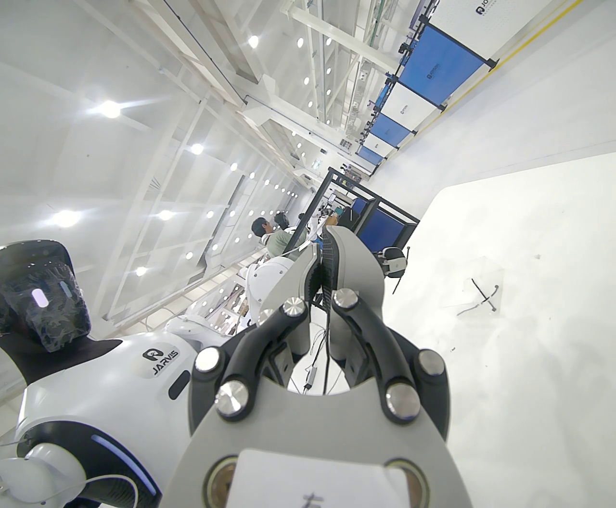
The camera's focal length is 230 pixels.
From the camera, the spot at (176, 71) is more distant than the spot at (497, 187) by 2.5 metres.
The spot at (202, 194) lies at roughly 4.9 metres from the camera.
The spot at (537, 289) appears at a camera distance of 0.3 metres.
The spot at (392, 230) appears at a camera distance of 2.0 metres.
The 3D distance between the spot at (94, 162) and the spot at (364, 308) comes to 4.0 metres.
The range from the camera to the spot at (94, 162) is 2.7 metres.
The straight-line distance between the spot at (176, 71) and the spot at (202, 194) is 2.3 metres.
